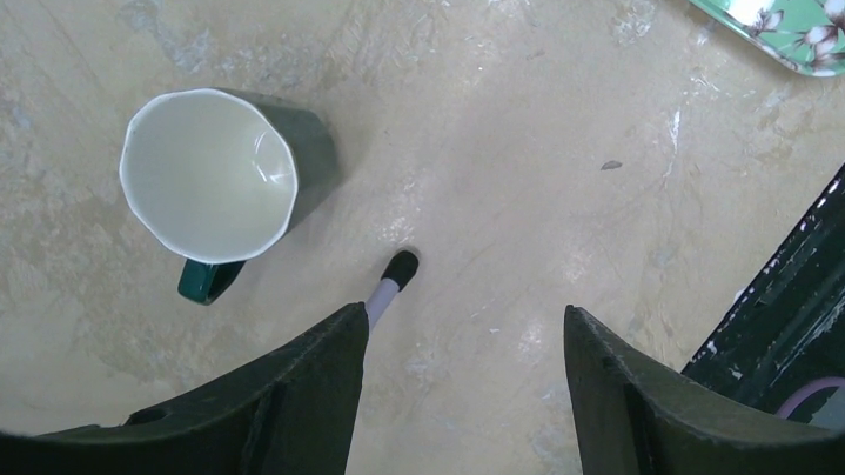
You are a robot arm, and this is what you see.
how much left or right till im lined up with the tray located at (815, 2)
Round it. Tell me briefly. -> Close to 22 cm to the right.
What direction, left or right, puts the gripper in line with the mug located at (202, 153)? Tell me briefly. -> Left, I think.
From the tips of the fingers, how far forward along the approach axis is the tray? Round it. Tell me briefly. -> Roughly 25 cm ahead of the tips.
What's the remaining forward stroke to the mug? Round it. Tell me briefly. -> 11 cm ahead.
